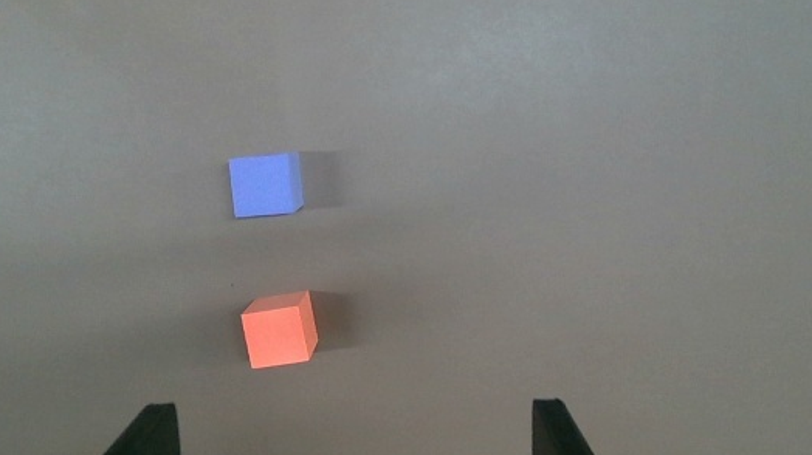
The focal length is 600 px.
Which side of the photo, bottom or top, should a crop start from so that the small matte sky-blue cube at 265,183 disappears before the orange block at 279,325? Top.
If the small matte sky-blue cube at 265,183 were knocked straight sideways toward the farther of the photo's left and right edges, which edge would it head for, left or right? Right.
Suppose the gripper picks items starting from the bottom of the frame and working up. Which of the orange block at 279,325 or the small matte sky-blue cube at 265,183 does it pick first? The orange block.
